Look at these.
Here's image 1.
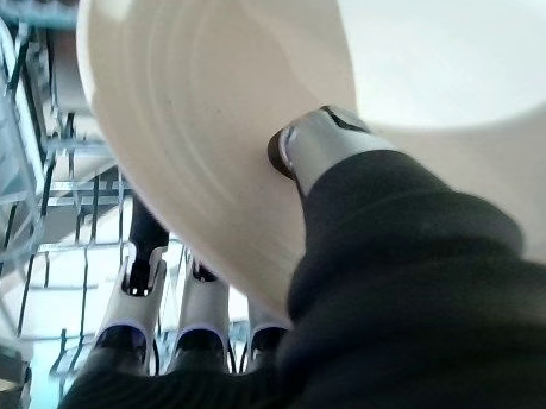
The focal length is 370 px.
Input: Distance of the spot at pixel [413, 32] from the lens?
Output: It's 15.2 centimeters away.
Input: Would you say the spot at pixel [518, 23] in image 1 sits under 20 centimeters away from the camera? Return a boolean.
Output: true
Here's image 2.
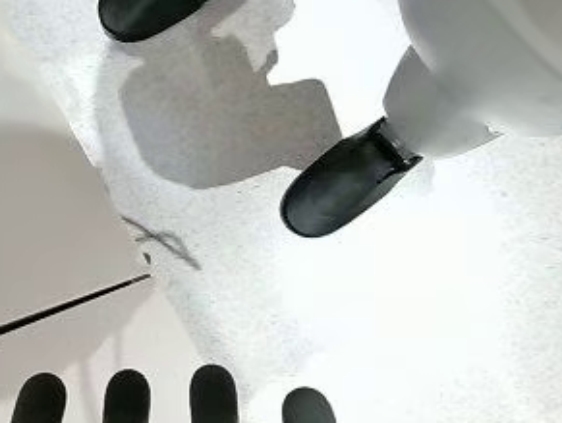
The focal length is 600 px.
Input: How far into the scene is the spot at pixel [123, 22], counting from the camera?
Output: About 58.7 centimeters.
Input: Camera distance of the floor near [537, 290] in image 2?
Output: It's about 61.4 centimeters away.
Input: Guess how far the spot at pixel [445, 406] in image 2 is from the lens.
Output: Depth: 59.0 centimeters.
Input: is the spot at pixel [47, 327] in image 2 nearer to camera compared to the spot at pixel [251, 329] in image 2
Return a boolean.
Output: true
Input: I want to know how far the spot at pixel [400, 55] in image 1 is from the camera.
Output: Around 15.2 centimeters.
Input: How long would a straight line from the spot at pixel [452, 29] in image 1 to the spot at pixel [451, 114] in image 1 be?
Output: My estimate is 3.6 centimeters.
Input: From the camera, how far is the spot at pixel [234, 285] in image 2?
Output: I'd say 58.7 centimeters.
